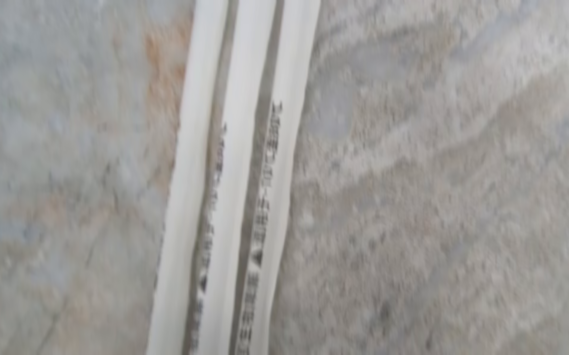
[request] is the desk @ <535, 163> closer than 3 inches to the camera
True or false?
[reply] False
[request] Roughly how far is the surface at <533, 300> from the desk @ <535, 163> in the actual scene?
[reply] About 1.7 inches
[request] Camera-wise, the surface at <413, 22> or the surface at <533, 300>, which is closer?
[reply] The surface at <533, 300>
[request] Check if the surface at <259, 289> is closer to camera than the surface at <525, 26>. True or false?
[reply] True
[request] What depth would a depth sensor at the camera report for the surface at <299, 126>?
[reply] About 5.2 inches
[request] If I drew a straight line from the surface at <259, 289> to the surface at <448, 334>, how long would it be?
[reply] About 2.3 inches
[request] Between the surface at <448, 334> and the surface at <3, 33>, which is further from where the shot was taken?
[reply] The surface at <3, 33>
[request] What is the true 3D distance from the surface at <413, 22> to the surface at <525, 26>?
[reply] About 1.7 inches
